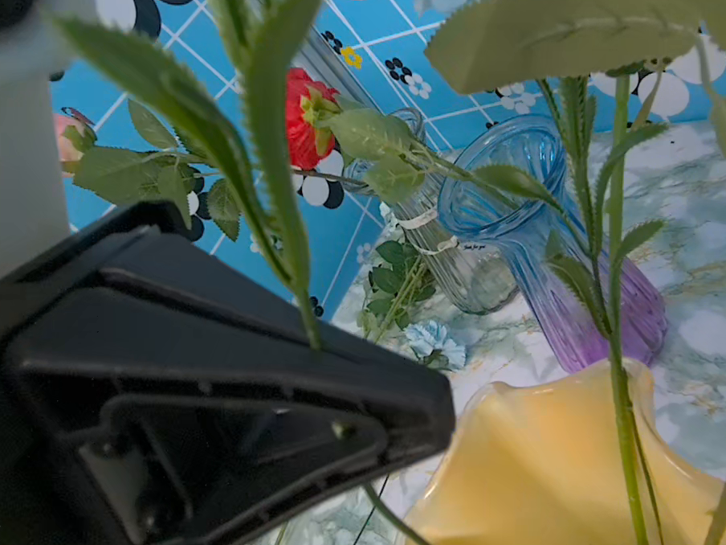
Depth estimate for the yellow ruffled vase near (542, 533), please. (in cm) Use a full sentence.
In camera coordinates, the yellow ruffled vase near (542, 533) has a depth of 25.2 cm.

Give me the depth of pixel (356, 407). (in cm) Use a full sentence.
Measured from the camera, pixel (356, 407) is 11.1 cm away.

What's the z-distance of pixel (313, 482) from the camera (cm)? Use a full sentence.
From the viewpoint of this photo, pixel (313, 482) is 12.1 cm away.

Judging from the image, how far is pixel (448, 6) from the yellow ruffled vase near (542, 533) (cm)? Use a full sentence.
As the crow flies, pixel (448, 6) to the yellow ruffled vase near (542, 533) is 22.5 cm.

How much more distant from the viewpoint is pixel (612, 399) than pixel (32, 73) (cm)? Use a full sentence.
Pixel (612, 399) is more remote from the camera than pixel (32, 73) by 11.1 cm.

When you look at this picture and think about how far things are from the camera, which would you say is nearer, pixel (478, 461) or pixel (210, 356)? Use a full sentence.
Between pixel (478, 461) and pixel (210, 356), the one more in the foreground is pixel (210, 356).

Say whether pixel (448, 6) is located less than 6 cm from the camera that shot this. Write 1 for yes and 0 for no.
0

